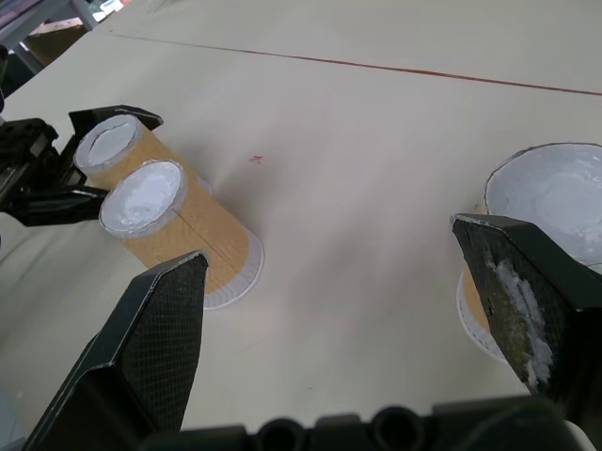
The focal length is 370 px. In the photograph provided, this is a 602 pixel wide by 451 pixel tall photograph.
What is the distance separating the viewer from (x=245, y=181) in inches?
11.62

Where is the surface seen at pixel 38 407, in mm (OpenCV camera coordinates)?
(-165, 117, 234)

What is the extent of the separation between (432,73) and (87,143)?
0.28 m

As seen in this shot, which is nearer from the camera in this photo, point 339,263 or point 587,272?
point 587,272

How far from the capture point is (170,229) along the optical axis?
194mm

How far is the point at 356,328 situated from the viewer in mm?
202

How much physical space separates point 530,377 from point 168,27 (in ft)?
2.04

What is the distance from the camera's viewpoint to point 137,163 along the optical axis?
0.811 feet

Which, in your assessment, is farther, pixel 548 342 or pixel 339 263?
pixel 339 263

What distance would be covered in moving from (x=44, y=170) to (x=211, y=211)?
6.05 inches

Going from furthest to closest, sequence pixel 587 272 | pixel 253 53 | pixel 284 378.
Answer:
1. pixel 253 53
2. pixel 284 378
3. pixel 587 272

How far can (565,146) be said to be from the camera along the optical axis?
144 mm

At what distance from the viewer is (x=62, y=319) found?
268mm

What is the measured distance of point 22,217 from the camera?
264 millimetres

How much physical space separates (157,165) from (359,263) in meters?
0.13

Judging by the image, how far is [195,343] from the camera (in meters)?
0.09

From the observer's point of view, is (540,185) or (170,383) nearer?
(170,383)

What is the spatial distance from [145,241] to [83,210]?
0.10 m

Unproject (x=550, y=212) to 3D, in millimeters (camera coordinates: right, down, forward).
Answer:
(94, -5, 135)

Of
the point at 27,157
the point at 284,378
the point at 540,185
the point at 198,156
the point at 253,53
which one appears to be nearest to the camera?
the point at 540,185

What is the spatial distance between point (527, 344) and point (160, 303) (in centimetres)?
7.1

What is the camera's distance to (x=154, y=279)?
0.243 feet

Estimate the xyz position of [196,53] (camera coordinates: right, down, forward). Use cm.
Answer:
(-12.6, -21.8, 46.5)
